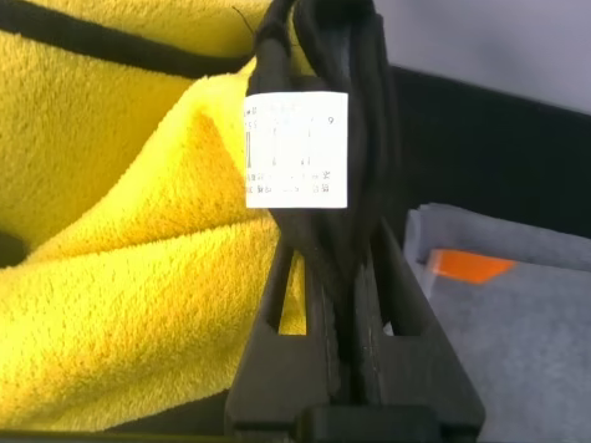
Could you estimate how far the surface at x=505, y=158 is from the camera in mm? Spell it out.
Three hundred six millimetres.
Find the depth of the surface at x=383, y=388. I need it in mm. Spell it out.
Seventy-six millimetres.
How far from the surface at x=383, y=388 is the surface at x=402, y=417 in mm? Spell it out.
Ten millimetres.
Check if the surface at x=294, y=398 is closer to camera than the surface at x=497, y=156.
Yep.
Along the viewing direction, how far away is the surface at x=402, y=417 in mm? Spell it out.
Sixty-seven millimetres.
